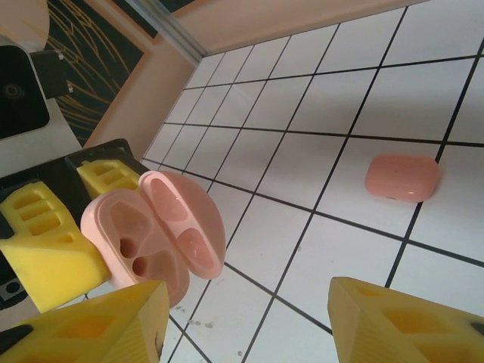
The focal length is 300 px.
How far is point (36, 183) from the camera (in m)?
0.138
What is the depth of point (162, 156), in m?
0.650
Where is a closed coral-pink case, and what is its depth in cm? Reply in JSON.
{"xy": [402, 178], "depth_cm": 26.5}
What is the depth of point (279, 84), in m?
0.489
